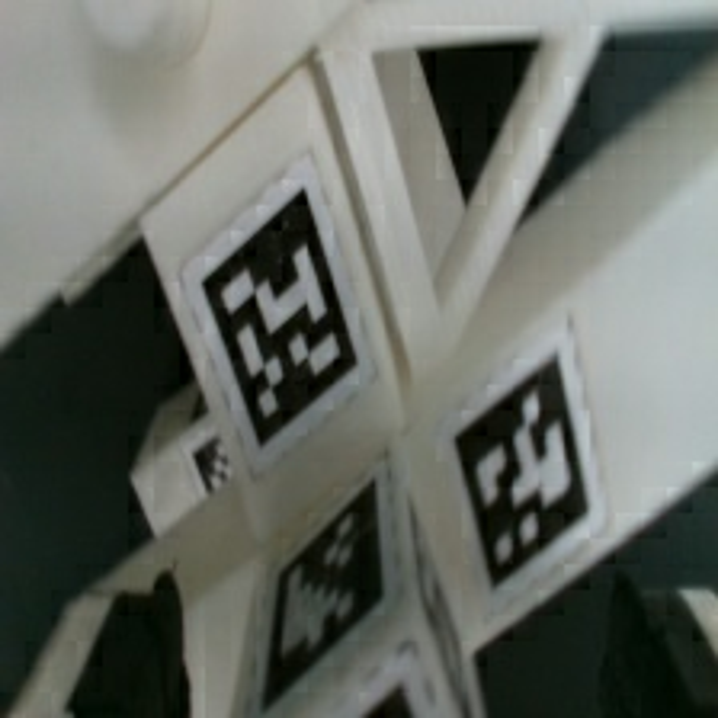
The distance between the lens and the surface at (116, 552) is 203 millimetres.
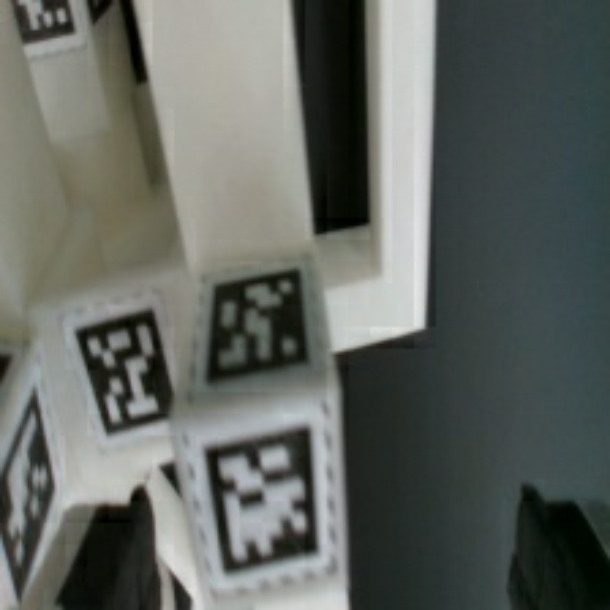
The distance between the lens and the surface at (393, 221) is 178 millimetres.
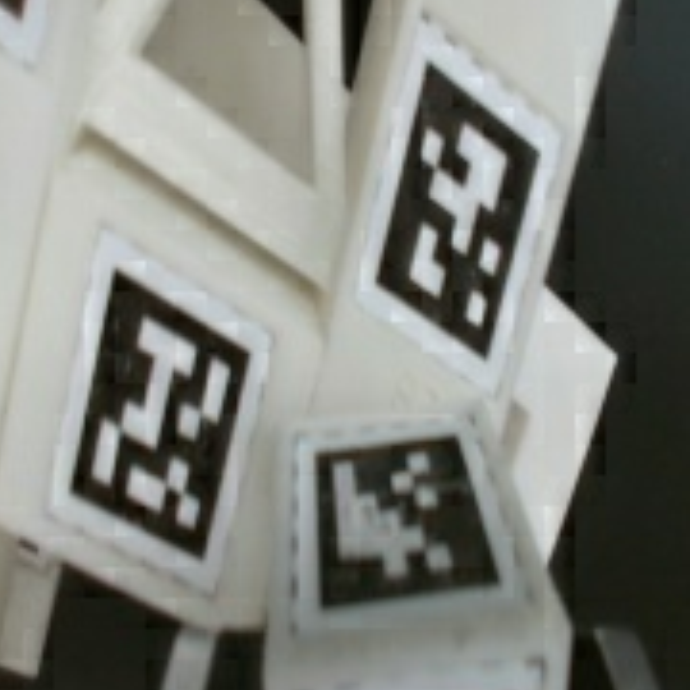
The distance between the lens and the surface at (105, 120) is 77 millimetres.
